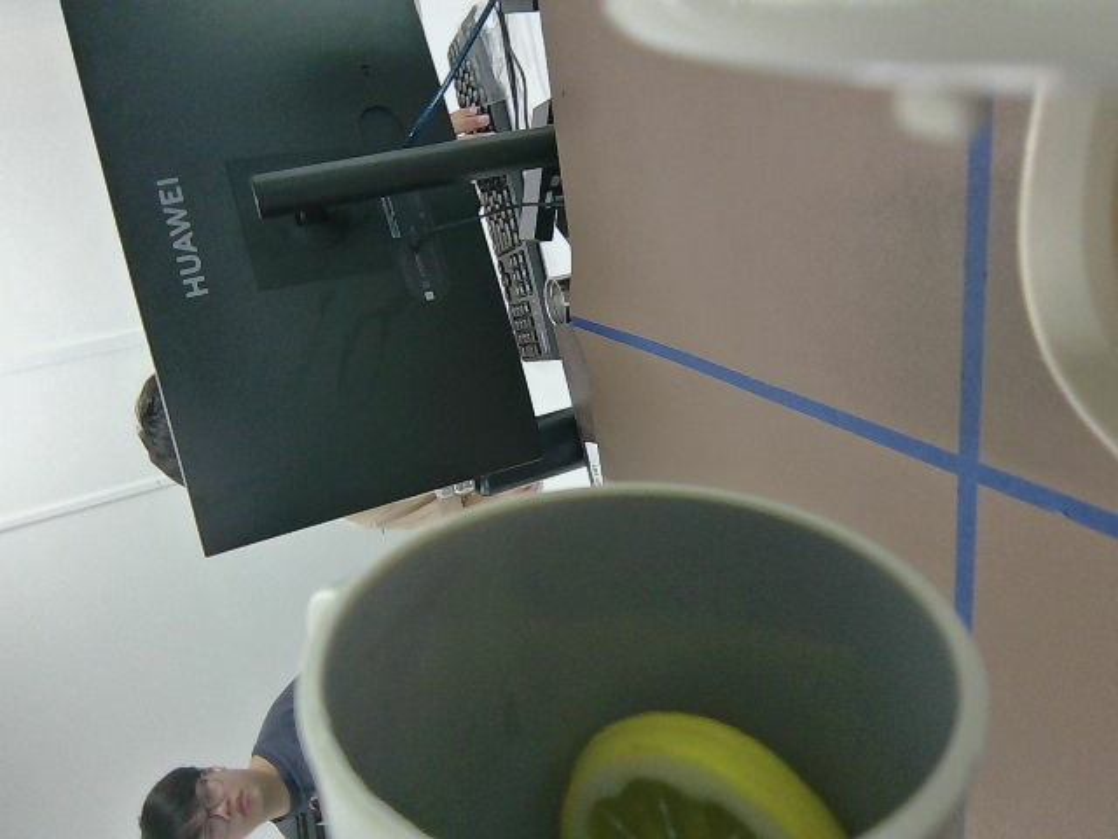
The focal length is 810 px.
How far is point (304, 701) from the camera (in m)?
0.111
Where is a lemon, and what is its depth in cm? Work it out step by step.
Position in the image: (699, 787)
Edges: (572, 776), (799, 776)
Size in the image = 799 - 572 = 227 px
Real size ≈ 4.1 cm
Depth = focal length * real size / size in the image = 810 * 4.1 / 227 = 14.6 cm
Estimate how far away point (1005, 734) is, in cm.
37.1
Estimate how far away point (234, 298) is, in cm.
69.3
